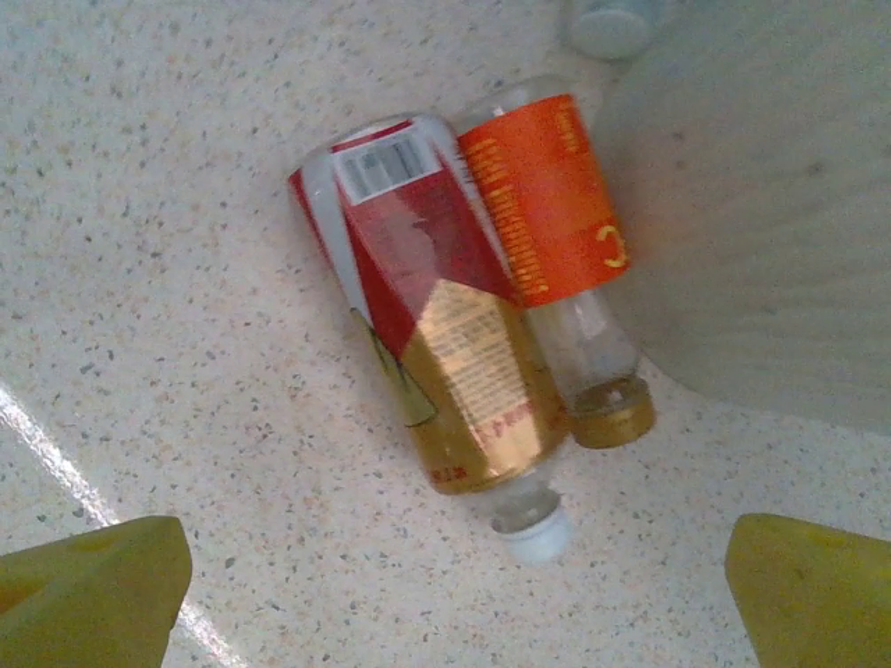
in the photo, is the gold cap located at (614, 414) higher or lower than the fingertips The gold cap located at (614, 414) is higher in the photo.
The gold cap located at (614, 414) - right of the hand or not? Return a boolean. True
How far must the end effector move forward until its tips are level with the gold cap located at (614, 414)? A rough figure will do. Close to 5 in.
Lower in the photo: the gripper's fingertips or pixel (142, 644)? In the photo, pixel (142, 644) appears lower than the gripper's fingertips.
